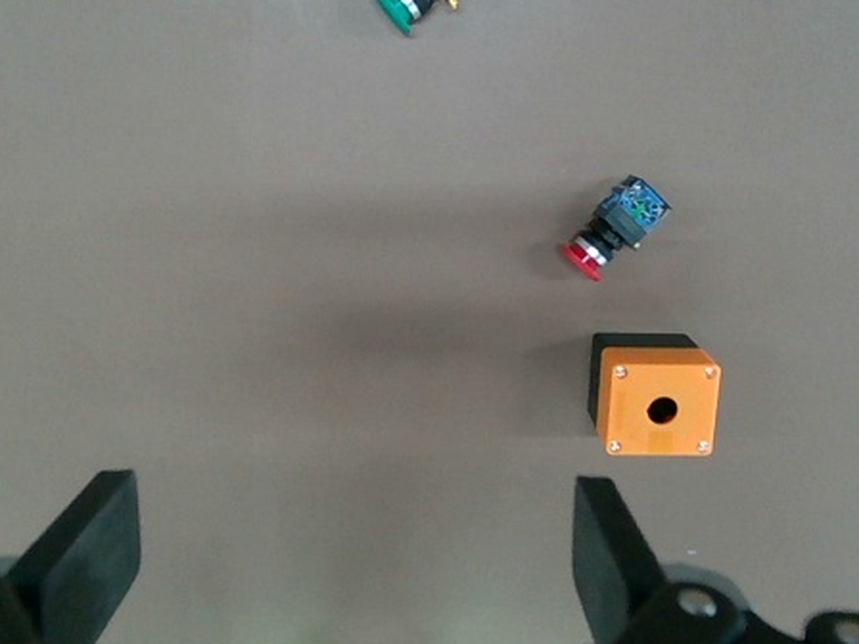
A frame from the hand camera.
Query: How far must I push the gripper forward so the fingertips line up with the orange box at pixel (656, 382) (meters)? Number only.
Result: 0.349
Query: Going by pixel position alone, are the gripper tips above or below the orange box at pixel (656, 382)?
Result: below
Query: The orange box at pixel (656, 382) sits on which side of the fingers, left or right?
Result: right
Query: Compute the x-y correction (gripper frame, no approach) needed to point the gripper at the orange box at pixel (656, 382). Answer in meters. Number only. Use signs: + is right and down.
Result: 0.188, 0.095
